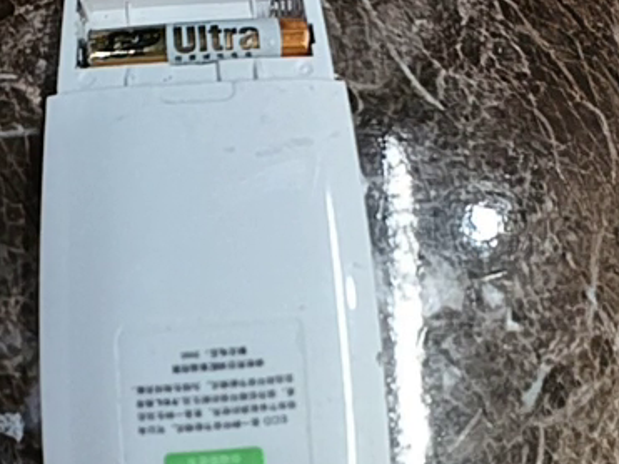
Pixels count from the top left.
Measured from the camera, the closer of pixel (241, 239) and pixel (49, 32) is pixel (241, 239).
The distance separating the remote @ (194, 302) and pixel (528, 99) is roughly 3.7 inches.
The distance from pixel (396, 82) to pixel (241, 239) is 2.2 inches.
